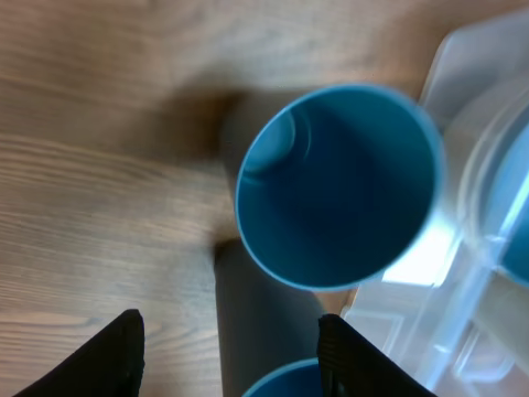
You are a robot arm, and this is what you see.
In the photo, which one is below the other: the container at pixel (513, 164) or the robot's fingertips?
the robot's fingertips
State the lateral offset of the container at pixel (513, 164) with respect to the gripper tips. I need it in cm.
16.1 cm right
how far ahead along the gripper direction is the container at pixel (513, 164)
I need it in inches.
4.8 in
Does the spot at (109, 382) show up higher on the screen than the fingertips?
no
